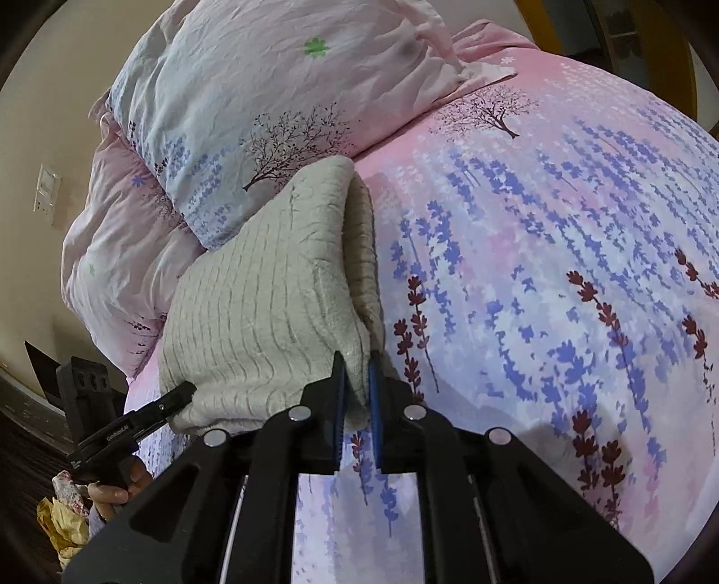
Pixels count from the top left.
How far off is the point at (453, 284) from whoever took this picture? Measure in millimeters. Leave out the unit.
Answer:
138
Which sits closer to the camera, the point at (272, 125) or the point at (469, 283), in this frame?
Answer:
point at (469, 283)
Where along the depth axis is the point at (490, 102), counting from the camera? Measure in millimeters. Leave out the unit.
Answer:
195
